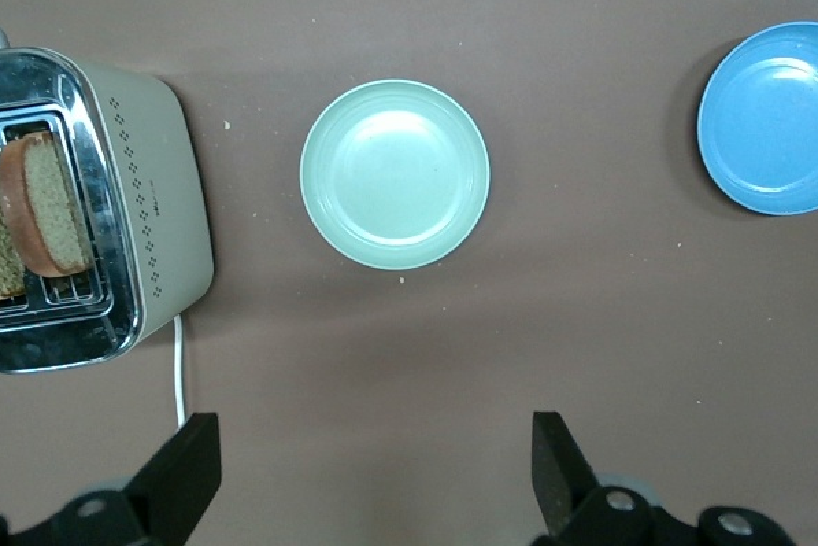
Q1. What is the vertical displacement of the toaster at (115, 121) from the gripper axis in the tool frame? Tell me briefly.
A1. 12 cm up in the tool frame.

Q2. Do you need to move left to be aligned with the slice at (37, 196)? True or false?
A2. true

Q3. How far ahead, along the approach direction, is the toaster from the gripper fingers? Tell me briefly.
A3. 27 cm in the pointing direction.

